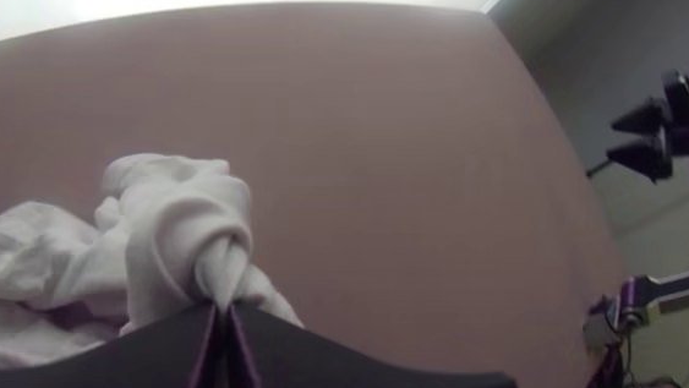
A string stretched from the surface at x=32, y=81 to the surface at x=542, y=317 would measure 743 millimetres.
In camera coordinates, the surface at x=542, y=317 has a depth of 589 millimetres.
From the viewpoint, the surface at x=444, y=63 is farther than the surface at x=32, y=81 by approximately 383 millimetres.
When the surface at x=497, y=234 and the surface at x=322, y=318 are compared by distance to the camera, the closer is the surface at x=322, y=318.
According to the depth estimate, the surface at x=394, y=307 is 448 millimetres from the camera.
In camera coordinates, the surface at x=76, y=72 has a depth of 362 millimetres.
